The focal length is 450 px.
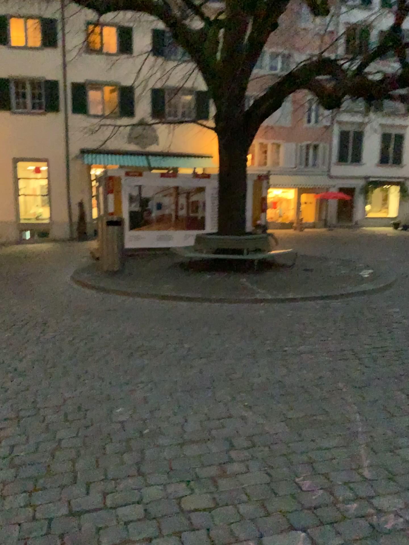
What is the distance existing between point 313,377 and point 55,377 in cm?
217

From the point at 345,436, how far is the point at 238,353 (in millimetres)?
1742

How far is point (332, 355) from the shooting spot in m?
4.38

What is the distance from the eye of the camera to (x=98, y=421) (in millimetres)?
3010

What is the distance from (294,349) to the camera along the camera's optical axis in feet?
15.1

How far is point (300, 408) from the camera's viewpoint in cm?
322

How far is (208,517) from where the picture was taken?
2.09 meters

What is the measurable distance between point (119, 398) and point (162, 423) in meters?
0.54

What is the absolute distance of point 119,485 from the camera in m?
2.32

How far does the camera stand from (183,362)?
4.22m

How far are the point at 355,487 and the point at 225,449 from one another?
0.74 m

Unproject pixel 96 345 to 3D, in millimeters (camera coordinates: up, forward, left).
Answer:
(-809, 4668, 1111)

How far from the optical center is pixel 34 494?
7.40ft

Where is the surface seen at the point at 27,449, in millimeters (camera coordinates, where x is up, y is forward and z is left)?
(-1080, 2674, 1039)

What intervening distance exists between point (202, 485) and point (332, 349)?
8.60 feet

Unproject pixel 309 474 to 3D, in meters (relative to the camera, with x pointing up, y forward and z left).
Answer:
(-1.12, 2.42, -0.56)

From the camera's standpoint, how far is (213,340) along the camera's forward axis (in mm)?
4898
